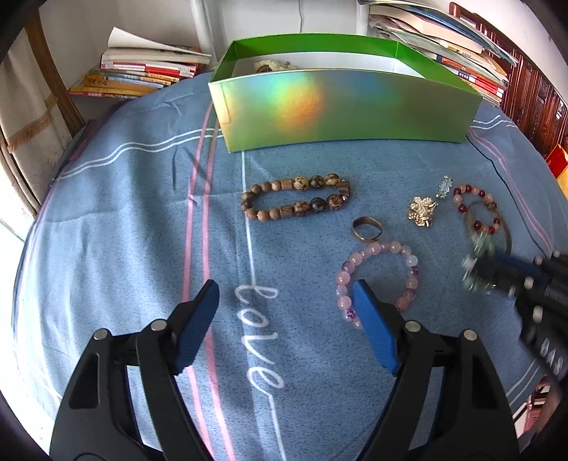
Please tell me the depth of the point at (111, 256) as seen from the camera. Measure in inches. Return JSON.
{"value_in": 5.6}
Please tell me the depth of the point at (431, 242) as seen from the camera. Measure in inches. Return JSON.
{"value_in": 5.2}
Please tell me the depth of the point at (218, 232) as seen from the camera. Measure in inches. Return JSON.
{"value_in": 5.8}
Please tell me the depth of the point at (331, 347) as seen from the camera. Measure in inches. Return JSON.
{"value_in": 4.1}
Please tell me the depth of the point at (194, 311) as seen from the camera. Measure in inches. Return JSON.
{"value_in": 3.3}
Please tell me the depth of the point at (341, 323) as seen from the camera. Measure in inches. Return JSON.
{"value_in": 4.4}
